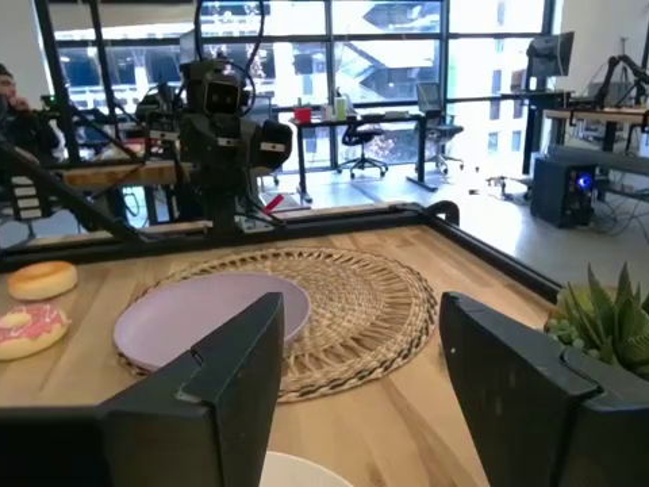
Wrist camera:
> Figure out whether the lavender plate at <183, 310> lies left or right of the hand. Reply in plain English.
Pretty sure it's left.
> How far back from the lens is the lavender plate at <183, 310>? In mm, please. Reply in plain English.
Roughly 503 millimetres.
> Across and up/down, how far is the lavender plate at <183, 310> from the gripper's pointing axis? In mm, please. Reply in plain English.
The gripper should go 178 millimetres to the left and 196 millimetres down.
